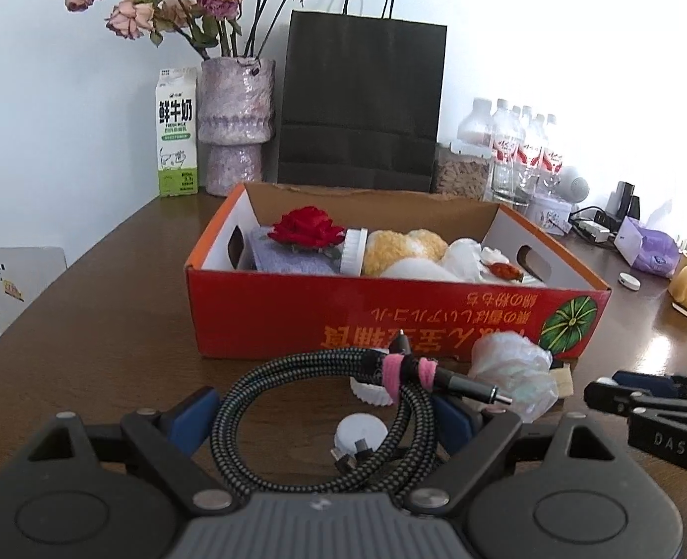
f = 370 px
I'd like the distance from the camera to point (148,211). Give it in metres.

The camera is 0.532 m from point (148,211).

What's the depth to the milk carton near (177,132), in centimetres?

Estimated at 56.4 cm.

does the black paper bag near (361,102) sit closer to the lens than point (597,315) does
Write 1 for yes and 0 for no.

0

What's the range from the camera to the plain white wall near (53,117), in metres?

Maybe 0.593 m.

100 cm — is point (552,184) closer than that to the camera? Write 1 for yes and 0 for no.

1

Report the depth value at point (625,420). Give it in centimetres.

I'd say 21.8 cm.

